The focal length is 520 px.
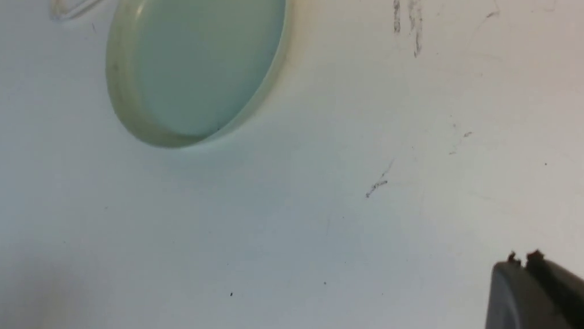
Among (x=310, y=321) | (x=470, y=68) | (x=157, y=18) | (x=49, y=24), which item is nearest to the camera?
(x=470, y=68)

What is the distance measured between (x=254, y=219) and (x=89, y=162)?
200 millimetres

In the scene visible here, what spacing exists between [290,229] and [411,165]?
95 millimetres

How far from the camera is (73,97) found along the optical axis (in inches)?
20.36

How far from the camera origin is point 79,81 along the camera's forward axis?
0.516m

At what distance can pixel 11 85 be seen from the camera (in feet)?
1.916

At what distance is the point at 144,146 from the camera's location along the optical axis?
0.448m

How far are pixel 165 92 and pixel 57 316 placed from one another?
22.3 centimetres

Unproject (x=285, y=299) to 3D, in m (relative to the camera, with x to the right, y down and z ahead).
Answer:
(-0.005, 0.089, 0.344)

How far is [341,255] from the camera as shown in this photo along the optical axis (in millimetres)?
326

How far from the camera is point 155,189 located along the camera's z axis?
0.432 metres

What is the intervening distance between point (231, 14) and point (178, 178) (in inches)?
5.34

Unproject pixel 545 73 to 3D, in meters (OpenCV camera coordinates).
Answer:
(0.138, -0.050, 0.278)

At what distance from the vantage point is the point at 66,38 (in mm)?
542

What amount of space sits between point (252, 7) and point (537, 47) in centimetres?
21.1

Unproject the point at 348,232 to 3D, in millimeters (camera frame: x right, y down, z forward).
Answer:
(36, 43, 326)

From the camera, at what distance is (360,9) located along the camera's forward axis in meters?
0.352

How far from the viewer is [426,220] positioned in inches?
11.80

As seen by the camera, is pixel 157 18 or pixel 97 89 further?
pixel 97 89

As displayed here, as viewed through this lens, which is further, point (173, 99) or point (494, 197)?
point (173, 99)

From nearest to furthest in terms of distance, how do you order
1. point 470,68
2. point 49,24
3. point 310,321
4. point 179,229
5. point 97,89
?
point 470,68
point 310,321
point 179,229
point 97,89
point 49,24

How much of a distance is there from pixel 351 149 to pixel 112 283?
0.240m

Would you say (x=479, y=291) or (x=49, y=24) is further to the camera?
(x=49, y=24)
